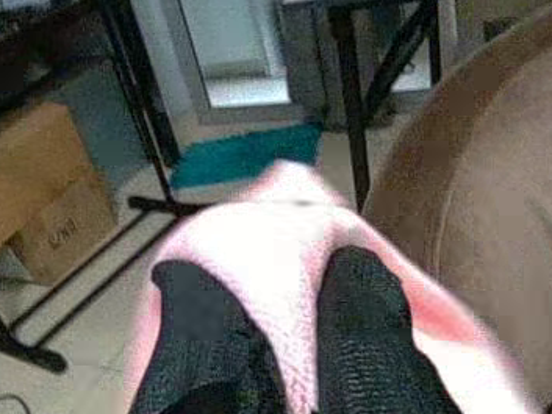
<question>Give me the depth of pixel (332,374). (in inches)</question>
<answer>2.6 in.</answer>
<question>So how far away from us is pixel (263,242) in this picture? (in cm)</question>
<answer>8.0 cm.</answer>
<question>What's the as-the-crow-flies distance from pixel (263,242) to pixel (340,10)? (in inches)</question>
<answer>35.4 in.</answer>
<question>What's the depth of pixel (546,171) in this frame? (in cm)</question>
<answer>59.3 cm.</answer>
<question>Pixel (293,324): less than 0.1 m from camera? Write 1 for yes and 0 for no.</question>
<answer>1</answer>
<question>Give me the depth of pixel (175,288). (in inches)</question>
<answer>3.0 in.</answer>
